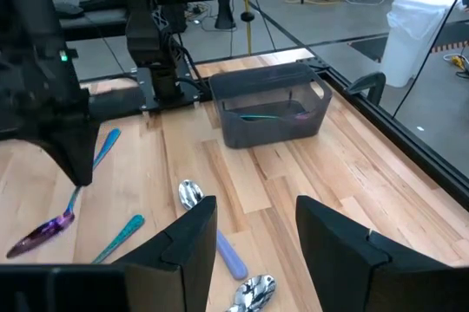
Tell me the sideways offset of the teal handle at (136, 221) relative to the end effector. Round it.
left: 15 cm

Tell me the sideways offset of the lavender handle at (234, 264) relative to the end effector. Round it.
left: 1 cm

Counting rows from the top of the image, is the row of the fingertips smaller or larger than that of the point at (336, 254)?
smaller

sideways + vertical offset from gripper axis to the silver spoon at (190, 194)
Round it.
left: 7 cm, then down: 14 cm

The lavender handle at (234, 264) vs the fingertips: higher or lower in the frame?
lower

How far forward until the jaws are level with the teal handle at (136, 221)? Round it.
24 cm

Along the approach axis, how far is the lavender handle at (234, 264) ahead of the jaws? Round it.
18 cm

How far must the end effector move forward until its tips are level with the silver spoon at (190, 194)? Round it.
26 cm

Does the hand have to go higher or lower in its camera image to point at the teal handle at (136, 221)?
down

